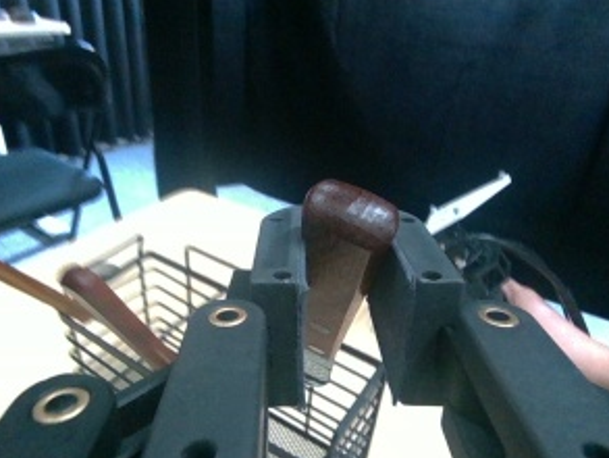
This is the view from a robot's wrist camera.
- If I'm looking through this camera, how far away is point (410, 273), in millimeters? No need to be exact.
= 80
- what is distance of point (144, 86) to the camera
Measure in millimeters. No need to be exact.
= 2571
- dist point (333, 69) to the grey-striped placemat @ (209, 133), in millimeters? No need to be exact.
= not visible
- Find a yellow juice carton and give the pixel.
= yellow juice carton not visible
